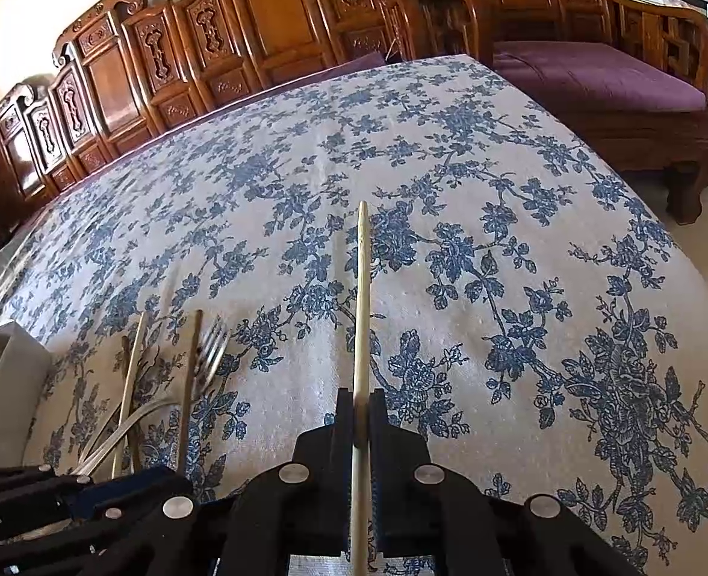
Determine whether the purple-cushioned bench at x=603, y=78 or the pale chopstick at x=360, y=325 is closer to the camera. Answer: the pale chopstick
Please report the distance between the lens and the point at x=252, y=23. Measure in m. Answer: 0.981 m
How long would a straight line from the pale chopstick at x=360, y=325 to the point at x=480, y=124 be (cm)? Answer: 27.9 cm
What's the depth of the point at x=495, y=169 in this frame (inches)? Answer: 10.5 in
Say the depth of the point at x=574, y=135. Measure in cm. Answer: 28.2 cm
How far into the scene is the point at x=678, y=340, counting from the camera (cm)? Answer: 13.6 cm
